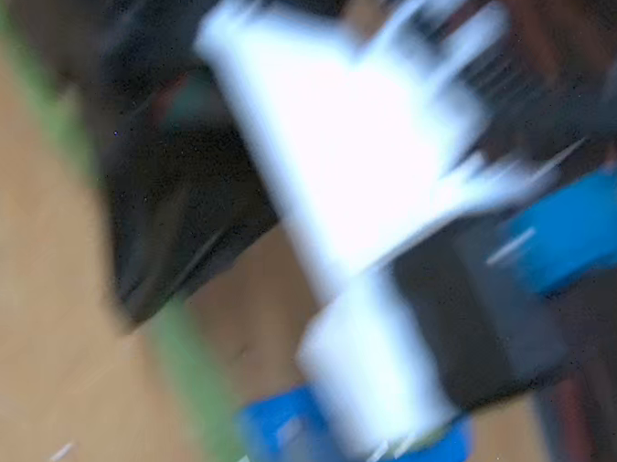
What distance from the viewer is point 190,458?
0.817 feet

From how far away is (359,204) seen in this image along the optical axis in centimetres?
12.0

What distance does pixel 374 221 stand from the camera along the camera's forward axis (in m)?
0.119

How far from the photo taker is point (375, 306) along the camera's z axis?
0.117 meters

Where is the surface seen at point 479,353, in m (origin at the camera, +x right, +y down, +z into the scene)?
(0.030, 0.020, 0.108)

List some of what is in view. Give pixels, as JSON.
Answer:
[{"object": "stem", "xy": [201, 378]}]

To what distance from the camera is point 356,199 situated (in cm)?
12.1

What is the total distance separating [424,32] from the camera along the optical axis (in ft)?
0.404

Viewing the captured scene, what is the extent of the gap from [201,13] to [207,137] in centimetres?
2.7

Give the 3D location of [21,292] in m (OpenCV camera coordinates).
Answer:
(-0.112, 0.023, 0.232)

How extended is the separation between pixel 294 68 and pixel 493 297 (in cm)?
6.1

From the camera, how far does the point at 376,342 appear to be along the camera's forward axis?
11.7 centimetres

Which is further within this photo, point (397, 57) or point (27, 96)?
point (27, 96)

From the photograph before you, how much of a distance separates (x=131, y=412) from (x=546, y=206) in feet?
0.615

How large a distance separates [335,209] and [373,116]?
0.021m

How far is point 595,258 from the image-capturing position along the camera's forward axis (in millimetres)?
107
